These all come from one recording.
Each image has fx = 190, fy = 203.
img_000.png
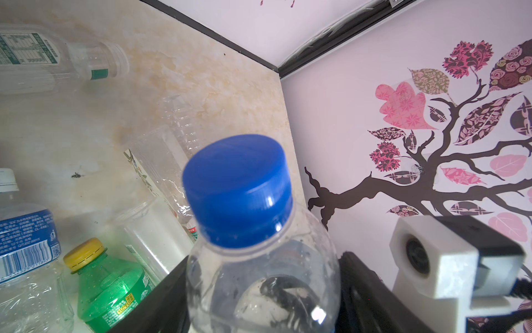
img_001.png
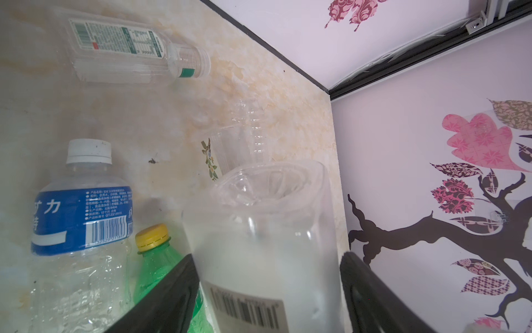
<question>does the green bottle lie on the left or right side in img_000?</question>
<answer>Left</answer>
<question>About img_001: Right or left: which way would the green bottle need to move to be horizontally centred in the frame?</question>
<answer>Right</answer>
